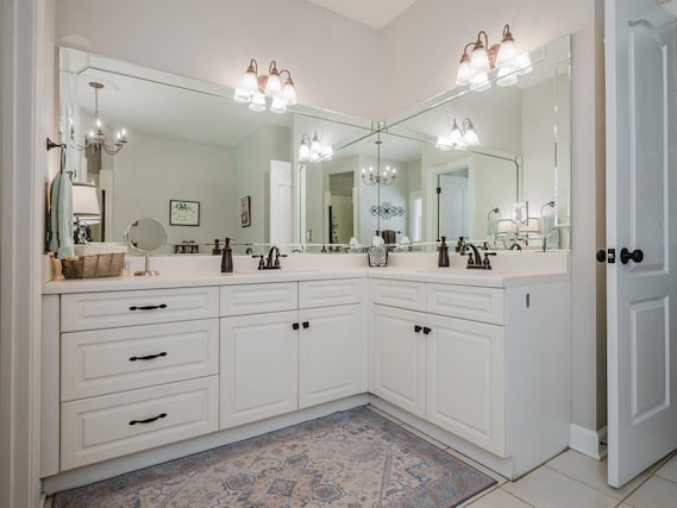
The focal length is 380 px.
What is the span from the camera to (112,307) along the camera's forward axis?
1627 millimetres

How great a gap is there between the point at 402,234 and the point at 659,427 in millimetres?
1845

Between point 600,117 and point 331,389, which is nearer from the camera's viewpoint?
point 600,117

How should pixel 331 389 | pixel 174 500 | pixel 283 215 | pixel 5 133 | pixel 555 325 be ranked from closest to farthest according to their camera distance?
pixel 5 133 → pixel 174 500 → pixel 555 325 → pixel 331 389 → pixel 283 215

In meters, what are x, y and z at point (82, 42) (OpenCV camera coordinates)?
(-1.35, -1.12, 1.99)

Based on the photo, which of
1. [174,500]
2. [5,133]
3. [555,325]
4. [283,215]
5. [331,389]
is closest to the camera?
[5,133]

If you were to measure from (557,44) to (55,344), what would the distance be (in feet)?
9.00

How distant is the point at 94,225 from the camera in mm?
2028

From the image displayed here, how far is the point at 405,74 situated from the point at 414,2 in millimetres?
496

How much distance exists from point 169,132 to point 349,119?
1.39 metres

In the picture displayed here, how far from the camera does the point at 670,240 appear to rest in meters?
1.86

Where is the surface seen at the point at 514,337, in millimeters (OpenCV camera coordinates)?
(758, 358, 1654)

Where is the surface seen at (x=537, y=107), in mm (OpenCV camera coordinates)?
(1095, -808, 2121)

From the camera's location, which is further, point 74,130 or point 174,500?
point 74,130

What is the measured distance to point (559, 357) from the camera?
1881 millimetres

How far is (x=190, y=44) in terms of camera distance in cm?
233

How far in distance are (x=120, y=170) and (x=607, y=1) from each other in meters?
2.46

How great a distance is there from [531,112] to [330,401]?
2.02 m

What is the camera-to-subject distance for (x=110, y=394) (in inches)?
64.0

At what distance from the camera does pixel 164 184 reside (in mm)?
2240

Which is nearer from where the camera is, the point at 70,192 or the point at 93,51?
the point at 70,192

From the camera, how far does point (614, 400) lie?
1.58 m

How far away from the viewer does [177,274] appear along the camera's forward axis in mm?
2265
